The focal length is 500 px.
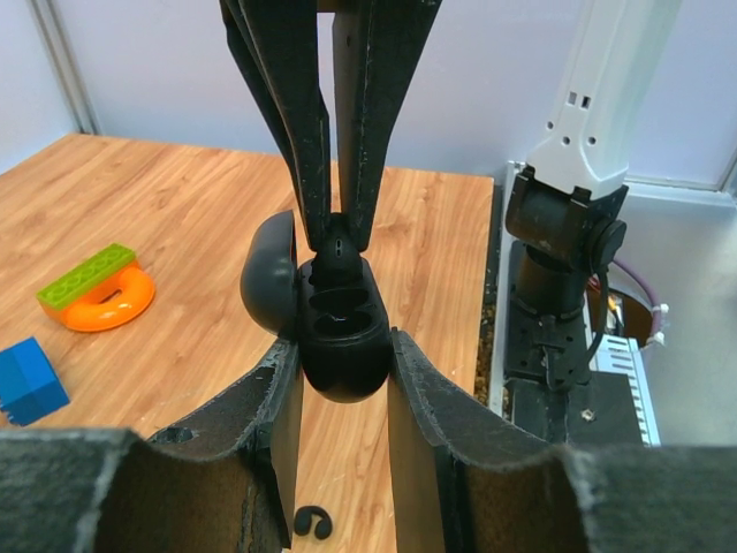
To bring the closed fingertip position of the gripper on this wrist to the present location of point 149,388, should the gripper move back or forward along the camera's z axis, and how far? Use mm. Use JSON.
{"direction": "forward", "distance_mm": 269}

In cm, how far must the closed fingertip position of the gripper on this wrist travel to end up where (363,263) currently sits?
2.4

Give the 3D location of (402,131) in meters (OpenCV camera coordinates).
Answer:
(0.051, -0.217, 0.753)

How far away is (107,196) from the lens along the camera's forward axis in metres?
0.67

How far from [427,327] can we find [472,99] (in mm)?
379

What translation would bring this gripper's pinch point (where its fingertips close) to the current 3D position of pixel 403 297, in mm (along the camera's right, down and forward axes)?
(42, 3, 363)

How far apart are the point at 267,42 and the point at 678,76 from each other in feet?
2.22

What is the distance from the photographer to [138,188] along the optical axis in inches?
26.88

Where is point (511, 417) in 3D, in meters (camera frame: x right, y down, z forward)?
(0.116, 0.114, 0.405)

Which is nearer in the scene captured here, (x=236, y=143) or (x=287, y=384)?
(x=287, y=384)

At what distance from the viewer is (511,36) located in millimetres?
640

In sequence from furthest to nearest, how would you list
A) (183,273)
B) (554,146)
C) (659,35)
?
1. (183,273)
2. (554,146)
3. (659,35)

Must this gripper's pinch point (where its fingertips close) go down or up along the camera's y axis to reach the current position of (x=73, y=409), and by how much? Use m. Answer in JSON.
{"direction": "down", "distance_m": 0.092}

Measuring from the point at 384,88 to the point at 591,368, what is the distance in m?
0.39

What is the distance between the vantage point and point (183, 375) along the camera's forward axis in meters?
0.43

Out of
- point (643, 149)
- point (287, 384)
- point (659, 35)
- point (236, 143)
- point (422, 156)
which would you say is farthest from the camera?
point (236, 143)

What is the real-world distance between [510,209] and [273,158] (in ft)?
1.44

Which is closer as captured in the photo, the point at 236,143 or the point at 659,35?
the point at 659,35

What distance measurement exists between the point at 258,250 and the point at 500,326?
0.39 meters

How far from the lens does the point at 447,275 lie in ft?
1.78

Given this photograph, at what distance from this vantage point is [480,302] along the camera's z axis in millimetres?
508

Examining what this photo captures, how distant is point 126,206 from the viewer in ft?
2.12

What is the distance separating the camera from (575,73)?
13.83 inches

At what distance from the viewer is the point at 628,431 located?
38.8 cm

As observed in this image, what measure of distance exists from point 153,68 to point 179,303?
0.47 m

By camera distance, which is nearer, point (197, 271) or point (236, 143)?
point (197, 271)

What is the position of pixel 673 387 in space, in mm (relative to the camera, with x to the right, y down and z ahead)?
(258, 94, 426)
